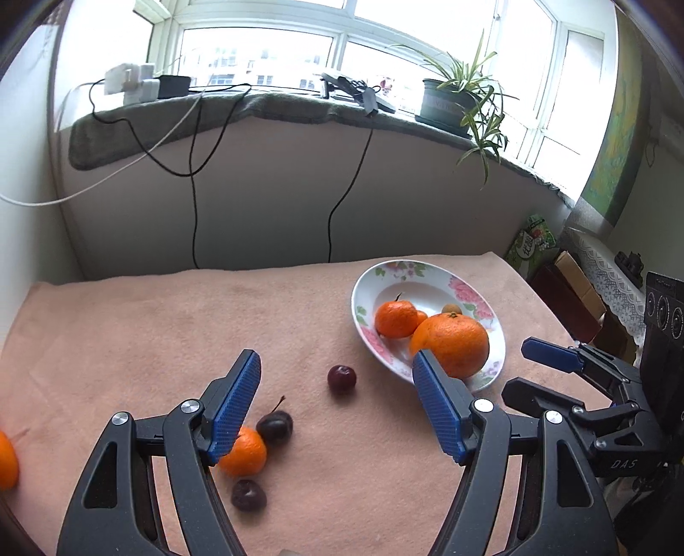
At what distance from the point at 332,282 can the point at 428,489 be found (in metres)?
0.242

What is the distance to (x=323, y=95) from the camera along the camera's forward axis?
635 millimetres

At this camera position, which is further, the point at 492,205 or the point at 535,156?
the point at 535,156

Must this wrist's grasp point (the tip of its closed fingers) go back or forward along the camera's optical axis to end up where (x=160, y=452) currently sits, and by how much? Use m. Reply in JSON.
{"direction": "back", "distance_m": 0.074}

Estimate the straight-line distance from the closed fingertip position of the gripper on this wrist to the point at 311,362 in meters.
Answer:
0.104

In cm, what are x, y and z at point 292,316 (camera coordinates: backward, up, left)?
(-26.1, -3.2, 4.5)

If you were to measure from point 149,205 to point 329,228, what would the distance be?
0.310 meters

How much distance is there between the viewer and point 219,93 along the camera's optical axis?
28.0 cm

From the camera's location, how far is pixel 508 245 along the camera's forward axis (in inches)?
29.75

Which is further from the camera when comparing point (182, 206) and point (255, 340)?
point (182, 206)

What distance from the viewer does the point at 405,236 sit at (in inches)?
21.69

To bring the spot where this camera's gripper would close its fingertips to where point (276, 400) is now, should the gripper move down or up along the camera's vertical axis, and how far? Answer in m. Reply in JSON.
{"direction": "down", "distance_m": 0.058}

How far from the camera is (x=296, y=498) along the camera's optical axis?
135 millimetres

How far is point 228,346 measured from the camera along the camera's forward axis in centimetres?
21.8

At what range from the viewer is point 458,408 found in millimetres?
72

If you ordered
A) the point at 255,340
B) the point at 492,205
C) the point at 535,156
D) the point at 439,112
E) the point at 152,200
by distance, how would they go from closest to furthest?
the point at 255,340
the point at 152,200
the point at 439,112
the point at 492,205
the point at 535,156

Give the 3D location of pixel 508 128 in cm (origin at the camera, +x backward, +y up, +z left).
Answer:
(-130.0, 109.1, -119.6)

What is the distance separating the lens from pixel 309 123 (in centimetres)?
33.4

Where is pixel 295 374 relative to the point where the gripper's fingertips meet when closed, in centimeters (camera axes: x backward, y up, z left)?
(-8.2, -4.1, 3.5)

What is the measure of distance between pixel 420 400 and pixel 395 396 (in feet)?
0.079

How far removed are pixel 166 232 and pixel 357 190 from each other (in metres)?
0.330

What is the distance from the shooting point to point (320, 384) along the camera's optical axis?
0.693 ft

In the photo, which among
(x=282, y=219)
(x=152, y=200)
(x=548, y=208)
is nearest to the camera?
(x=152, y=200)

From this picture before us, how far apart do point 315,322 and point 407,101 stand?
126.6 cm

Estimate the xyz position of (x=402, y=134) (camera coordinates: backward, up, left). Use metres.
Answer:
(-0.397, 0.261, -0.115)

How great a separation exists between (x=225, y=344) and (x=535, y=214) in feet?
3.144

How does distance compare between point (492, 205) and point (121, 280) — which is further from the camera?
point (492, 205)
